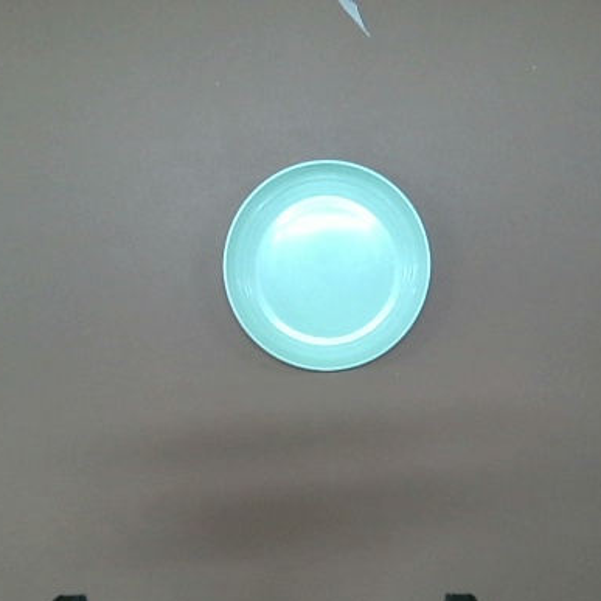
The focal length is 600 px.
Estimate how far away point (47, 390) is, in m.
0.615
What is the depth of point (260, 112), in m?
0.572
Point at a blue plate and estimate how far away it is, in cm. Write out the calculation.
Position in the image: (326, 244)
Edge pixels: (326, 160), (326, 370)
Apparent size = 370 − 160 = 210 px
Physical size ≈ 19.8 cm
Distance = focal length × physical size ÷ apparent size = 600 × 19.8 ÷ 210 = 56.6 cm
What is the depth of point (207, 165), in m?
0.580
